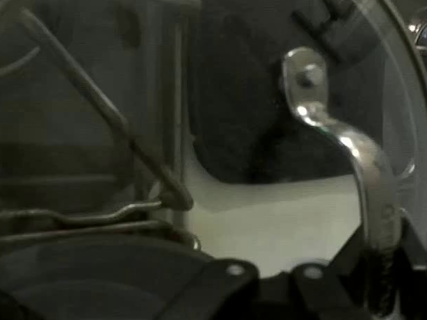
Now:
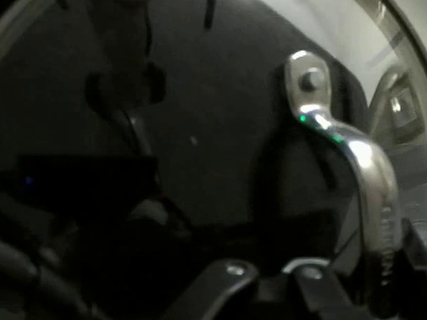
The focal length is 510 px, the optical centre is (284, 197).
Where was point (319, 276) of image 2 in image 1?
on the gripper
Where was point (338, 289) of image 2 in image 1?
on the gripper
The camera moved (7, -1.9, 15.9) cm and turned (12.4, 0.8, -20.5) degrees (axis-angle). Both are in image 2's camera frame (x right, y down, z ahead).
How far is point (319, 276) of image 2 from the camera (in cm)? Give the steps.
Same point in image 1: it moves with the camera, so can't triangulate
Estimated depth ≈ 12.3 cm
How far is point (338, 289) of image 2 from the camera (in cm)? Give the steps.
Same point in image 1: it moves with the camera, so can't triangulate
Estimated depth ≈ 12.0 cm
